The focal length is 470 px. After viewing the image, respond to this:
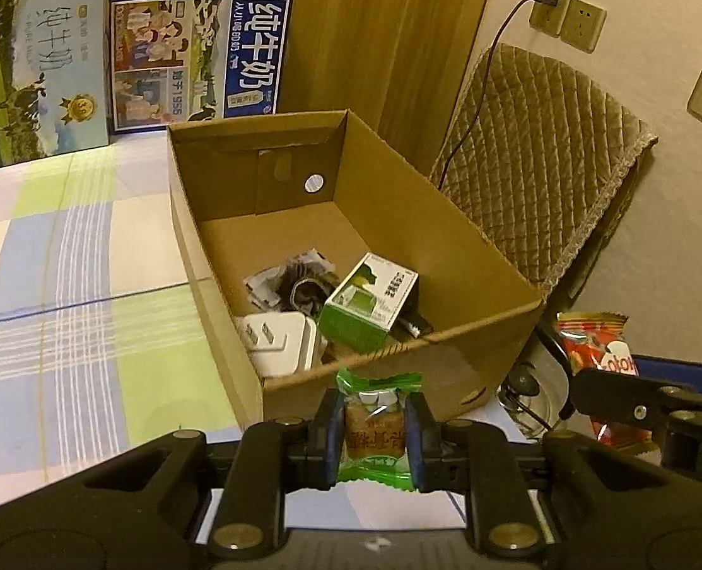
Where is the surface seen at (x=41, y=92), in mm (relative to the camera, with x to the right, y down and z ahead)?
(-438, -268, 515)

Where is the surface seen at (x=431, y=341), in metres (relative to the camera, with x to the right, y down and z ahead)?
(0.047, 0.033, 0.273)

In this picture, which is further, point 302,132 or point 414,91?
point 414,91

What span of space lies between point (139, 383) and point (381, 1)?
0.778m

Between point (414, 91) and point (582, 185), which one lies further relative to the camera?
point (414, 91)

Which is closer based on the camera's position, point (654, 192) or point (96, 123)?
point (96, 123)

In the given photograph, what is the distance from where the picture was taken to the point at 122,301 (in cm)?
42.5

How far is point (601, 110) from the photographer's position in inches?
25.46

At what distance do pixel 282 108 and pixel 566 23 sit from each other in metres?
0.564

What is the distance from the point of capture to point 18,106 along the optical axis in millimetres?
507

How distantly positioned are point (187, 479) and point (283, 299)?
0.331 m

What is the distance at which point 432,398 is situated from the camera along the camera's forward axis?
0.328 meters

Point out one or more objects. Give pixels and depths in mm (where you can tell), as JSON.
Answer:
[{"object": "green-wrapped sweet", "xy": [374, 433], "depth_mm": 128}, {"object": "white plug adapter", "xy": [279, 342], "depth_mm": 327}, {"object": "table", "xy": [11, 279], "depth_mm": 412}, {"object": "small green carton", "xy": [368, 301], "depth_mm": 389}, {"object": "open cardboard box", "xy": [213, 241]}]

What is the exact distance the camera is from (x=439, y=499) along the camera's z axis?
1.067 ft

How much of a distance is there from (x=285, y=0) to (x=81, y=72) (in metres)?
0.316

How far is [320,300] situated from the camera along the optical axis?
0.398 metres

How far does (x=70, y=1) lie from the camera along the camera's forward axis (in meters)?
0.451

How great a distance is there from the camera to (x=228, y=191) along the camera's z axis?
515mm
